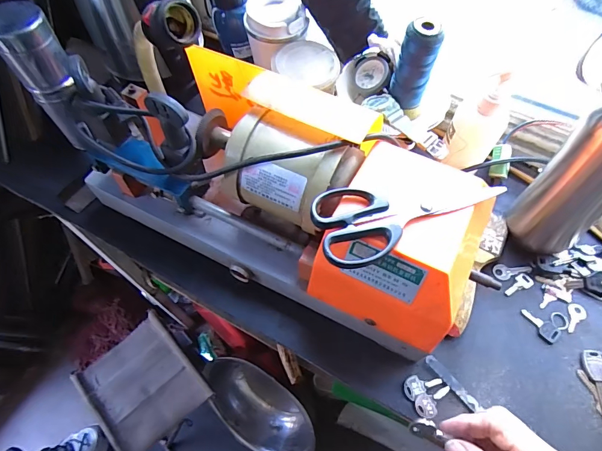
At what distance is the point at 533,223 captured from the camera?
1.499 feet

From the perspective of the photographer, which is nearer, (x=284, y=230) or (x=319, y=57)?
(x=284, y=230)

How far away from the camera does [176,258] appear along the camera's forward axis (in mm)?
465

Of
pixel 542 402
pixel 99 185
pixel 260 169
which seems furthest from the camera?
pixel 99 185

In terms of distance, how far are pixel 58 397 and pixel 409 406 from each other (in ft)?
3.732

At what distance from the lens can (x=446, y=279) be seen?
0.995ft

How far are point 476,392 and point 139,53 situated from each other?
52.5 centimetres

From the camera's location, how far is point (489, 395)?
40.4cm

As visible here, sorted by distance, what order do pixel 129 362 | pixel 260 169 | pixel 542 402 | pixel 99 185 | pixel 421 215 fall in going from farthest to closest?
pixel 129 362 > pixel 99 185 > pixel 542 402 > pixel 260 169 > pixel 421 215

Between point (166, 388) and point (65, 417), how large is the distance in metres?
0.437

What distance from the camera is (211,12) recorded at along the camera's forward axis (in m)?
0.528

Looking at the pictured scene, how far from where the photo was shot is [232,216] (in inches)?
16.33

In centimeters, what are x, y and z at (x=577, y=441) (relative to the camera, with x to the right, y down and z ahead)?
(28.2, 22.1, 38.2)

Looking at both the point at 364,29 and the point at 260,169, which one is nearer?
the point at 260,169

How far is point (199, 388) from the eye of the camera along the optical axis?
2.893 feet

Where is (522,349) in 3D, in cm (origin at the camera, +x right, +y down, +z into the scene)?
(25.2, 14.1, 42.8)

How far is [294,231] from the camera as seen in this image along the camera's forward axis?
419 millimetres

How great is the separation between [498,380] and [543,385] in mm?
49

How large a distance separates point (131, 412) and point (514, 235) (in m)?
0.876

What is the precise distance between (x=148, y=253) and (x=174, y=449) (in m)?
0.832

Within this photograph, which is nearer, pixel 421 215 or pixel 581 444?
pixel 421 215

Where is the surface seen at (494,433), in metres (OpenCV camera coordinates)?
(0.154, 0.166, 0.299)

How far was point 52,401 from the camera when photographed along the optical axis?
1.116 m
